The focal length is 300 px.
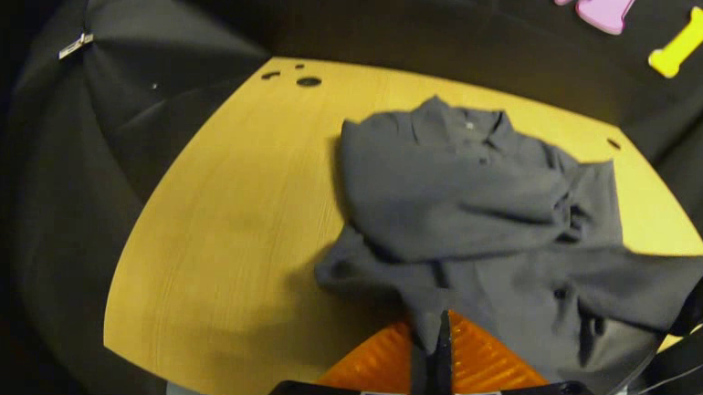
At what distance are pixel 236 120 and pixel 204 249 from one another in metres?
0.28

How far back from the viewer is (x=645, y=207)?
16.50 inches

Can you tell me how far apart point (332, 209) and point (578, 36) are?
657 millimetres

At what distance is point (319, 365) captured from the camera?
23.0 cm

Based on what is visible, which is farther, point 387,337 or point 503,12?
point 503,12

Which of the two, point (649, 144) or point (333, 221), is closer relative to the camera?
point (333, 221)

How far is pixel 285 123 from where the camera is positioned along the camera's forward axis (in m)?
0.48

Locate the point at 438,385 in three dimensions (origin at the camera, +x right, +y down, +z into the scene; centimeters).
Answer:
(2.4, 7.3, 7.7)

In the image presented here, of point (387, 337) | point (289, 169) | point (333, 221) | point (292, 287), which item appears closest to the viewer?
point (387, 337)

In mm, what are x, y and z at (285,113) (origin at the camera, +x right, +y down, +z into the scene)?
(-127, -168, 506)

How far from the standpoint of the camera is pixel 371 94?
1.850 ft

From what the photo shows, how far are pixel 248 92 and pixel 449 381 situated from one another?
24.44 inches

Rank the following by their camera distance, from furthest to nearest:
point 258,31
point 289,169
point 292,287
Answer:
point 258,31
point 289,169
point 292,287

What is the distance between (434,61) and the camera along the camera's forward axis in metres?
0.59

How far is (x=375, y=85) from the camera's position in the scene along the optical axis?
588 mm

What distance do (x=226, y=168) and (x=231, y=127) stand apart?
4.55 inches

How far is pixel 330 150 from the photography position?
43.9 cm

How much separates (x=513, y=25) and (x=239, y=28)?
610 mm

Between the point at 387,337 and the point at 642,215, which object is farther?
the point at 642,215

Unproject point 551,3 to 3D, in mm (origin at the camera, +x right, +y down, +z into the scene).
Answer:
(363, -456, 357)

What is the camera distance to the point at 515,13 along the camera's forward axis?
41.5cm

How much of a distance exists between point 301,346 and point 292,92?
0.51 m

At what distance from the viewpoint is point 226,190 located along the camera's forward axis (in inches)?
14.50
